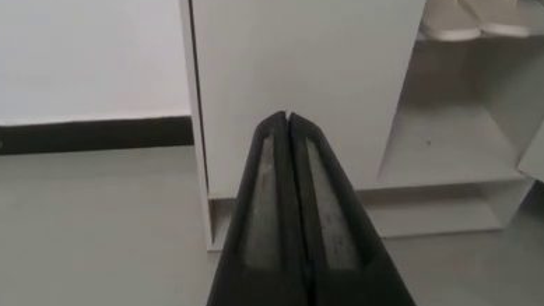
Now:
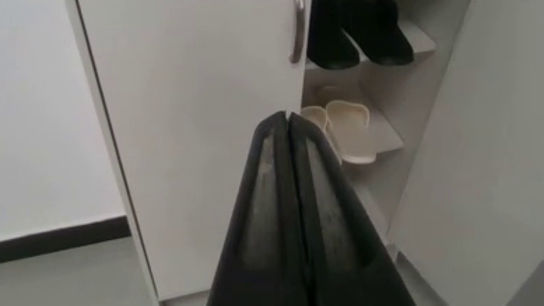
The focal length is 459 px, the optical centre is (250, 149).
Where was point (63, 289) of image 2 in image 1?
[102, 189]
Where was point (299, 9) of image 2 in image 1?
out of view
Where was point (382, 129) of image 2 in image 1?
[535, 8]
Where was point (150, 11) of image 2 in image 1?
out of view
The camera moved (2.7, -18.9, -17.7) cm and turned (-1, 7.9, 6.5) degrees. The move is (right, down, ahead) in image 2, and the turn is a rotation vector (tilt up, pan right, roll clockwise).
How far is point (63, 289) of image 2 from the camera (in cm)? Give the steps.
In image 1: (102, 189)
Lens distortion: small
Corrected for the turn = (102, 189) rotated by (1, -7.9, -6.5) degrees = (34, 204)
Shift in y = 204 - 289 = -85 px
Pixels from centre = 204 - 149 = 55 px
Depth = (focal length * move down - pixels from centre * move ahead) / shift = (459 * (-18.9) - 55 * (-17.7)) / (-85) = (-8675.1 - (-973.5)) / (-85) = -7701.6 / (-85) = 90.6 cm
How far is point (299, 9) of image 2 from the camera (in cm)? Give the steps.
In image 1: out of view, so can't triangulate
Estimated depth ≈ 43.9 cm
